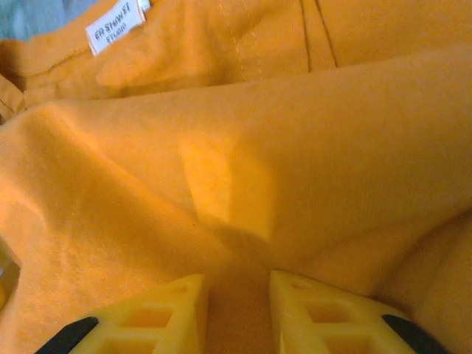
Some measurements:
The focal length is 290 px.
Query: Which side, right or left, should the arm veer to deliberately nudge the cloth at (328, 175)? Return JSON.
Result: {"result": "right"}
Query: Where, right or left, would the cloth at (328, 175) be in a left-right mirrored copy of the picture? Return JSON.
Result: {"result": "left"}
